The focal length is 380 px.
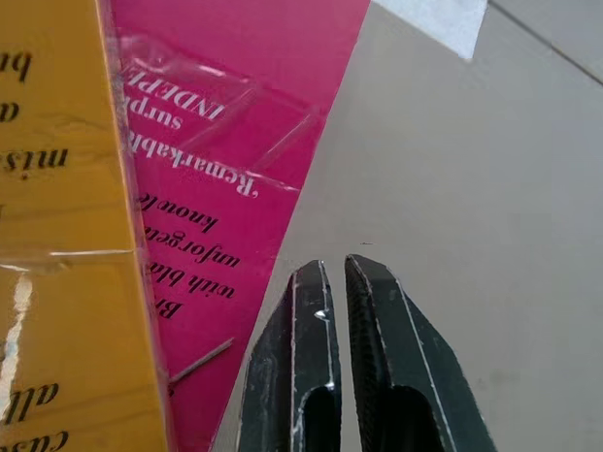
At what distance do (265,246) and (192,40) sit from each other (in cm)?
6.6

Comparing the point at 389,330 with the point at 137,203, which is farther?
the point at 137,203

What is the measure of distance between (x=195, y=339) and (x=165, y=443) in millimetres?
24

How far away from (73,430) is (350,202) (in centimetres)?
9.5

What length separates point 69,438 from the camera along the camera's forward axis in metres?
0.071

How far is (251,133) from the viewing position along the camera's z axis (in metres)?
0.116

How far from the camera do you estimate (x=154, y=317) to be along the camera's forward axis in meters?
0.088

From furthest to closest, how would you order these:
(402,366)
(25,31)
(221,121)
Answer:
(221,121), (25,31), (402,366)

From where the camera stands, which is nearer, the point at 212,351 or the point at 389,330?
the point at 389,330

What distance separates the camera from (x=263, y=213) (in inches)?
4.42

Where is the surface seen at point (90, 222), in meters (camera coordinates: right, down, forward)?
(-0.045, -0.001, 0.081)

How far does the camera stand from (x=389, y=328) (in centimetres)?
6.8

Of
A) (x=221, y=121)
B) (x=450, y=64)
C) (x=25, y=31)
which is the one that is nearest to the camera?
(x=25, y=31)

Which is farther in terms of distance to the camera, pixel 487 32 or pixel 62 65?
pixel 487 32

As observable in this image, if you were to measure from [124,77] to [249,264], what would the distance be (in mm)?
61

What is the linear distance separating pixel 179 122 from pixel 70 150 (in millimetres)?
32

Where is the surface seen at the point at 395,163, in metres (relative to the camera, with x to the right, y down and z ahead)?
(0.034, -0.023, 0.139)

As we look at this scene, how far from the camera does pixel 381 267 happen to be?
87 mm

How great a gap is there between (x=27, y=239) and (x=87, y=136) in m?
0.025

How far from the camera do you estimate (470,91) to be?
0.162m

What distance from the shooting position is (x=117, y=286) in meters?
0.080

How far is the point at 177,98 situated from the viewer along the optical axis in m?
0.107

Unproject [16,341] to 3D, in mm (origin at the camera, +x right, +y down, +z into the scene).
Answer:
(-55, 22, 72)
